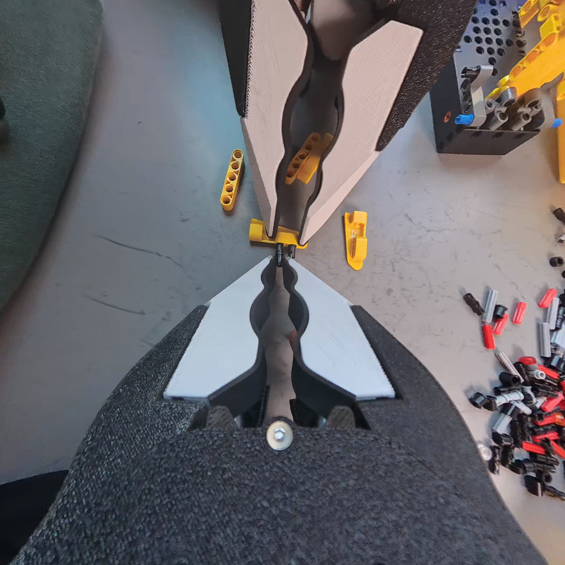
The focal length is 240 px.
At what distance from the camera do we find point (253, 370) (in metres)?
0.070

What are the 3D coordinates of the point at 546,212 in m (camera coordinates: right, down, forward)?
(0.204, -0.054, 0.183)

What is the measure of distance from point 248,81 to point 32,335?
177mm

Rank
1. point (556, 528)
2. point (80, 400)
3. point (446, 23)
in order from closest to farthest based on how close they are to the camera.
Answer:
point (446, 23), point (80, 400), point (556, 528)

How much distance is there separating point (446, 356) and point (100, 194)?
25.0 cm

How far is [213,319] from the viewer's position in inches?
3.48

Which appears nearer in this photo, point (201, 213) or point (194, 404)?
point (194, 404)

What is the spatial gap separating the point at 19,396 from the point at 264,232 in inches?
6.52

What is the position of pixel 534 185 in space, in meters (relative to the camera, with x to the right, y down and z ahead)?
(0.197, -0.076, 0.185)

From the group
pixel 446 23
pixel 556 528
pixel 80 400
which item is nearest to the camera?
pixel 446 23

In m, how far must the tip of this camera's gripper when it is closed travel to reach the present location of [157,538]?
0.129

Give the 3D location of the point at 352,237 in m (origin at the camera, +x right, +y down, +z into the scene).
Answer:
(0.048, -0.031, 0.163)

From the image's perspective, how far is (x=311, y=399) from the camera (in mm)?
73

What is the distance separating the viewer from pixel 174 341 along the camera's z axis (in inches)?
3.12

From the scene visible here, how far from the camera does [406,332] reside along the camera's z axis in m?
0.160

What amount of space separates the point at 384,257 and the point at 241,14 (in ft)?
0.470

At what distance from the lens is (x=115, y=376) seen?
0.138 m

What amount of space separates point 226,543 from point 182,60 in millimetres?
243

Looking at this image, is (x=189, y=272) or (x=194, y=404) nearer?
(x=194, y=404)

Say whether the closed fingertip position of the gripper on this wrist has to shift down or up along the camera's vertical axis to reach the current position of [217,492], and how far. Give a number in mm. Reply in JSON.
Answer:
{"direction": "down", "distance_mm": 53}

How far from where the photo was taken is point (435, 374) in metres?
0.159

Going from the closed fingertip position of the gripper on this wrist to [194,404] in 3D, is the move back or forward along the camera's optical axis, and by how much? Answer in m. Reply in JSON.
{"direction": "back", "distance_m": 0.091}

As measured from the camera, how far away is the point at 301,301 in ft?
0.325

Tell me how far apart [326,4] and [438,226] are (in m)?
0.141

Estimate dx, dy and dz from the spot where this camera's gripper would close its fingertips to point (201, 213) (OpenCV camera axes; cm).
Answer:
(-5.3, -3.1, 0.2)

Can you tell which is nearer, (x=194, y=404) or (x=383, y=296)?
(x=194, y=404)

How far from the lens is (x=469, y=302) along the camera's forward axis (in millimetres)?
164
